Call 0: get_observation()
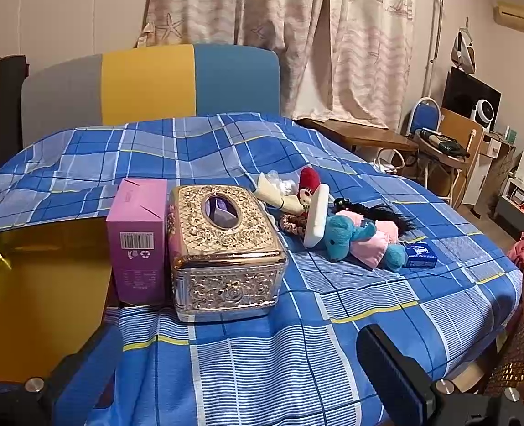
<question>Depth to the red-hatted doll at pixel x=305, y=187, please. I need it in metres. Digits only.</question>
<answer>0.551</answer>
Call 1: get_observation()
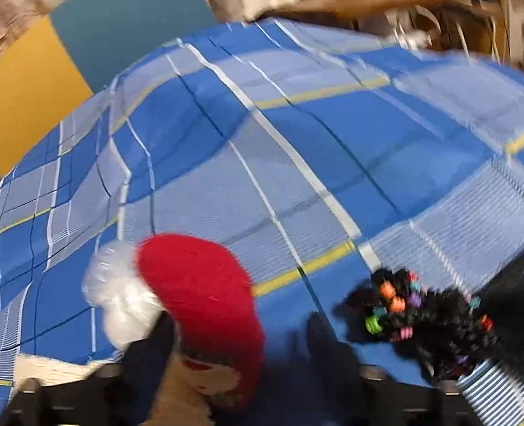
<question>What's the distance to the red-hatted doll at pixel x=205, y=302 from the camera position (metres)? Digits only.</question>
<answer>0.094</answer>
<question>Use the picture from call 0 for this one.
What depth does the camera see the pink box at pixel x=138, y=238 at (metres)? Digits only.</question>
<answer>0.262</answer>
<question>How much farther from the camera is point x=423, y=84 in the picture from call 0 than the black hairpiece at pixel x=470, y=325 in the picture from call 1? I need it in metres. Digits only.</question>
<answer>1.707</answer>
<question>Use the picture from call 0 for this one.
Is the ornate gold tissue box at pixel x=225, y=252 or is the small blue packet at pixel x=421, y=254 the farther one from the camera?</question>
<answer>small blue packet</answer>
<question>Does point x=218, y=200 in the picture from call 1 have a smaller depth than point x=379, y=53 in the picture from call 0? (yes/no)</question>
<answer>yes</answer>
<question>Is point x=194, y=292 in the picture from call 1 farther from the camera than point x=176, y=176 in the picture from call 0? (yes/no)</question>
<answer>no</answer>
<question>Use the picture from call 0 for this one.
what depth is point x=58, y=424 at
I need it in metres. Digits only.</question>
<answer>0.044</answer>
